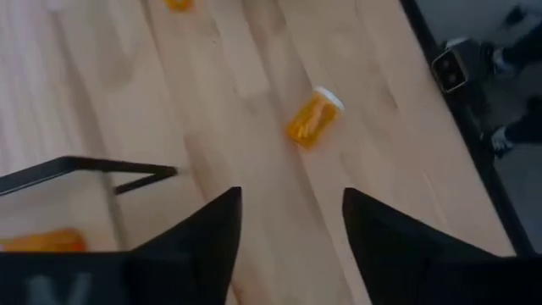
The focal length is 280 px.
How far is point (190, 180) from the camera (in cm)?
36.6
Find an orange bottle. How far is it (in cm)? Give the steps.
Pixel: (320, 111)
Endpoints: (295, 140), (333, 94)
Span in the image = sqrt((333 - 295)^2 + (140 - 94)^2) = 60 px
True span ≈ 7.9 cm
Depth = focal length * true span / span in the image = 280 * 7.9 / 60 = 36.9 cm
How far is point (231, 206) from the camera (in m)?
0.086
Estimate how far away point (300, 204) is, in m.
0.350
